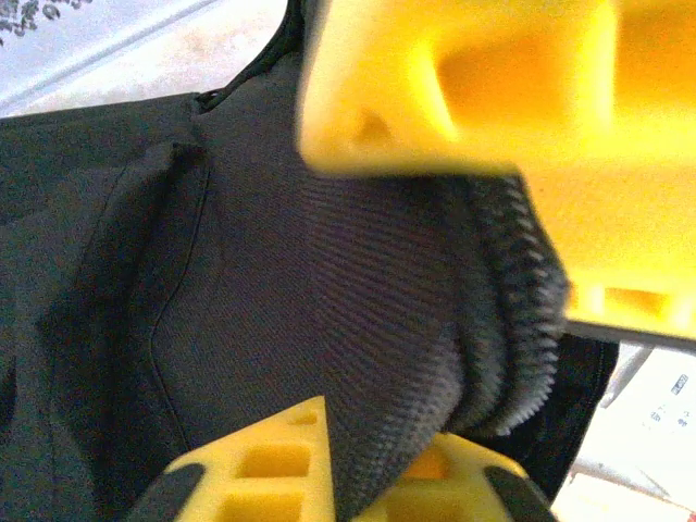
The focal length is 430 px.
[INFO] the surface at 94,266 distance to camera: 23.3 cm
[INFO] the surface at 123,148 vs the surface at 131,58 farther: The surface at 131,58
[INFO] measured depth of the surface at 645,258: 5.4 cm
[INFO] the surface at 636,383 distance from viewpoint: 30.0 cm
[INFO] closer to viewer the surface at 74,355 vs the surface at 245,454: The surface at 245,454
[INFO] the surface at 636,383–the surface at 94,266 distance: 36.2 cm
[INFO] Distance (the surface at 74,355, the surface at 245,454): 20.1 cm
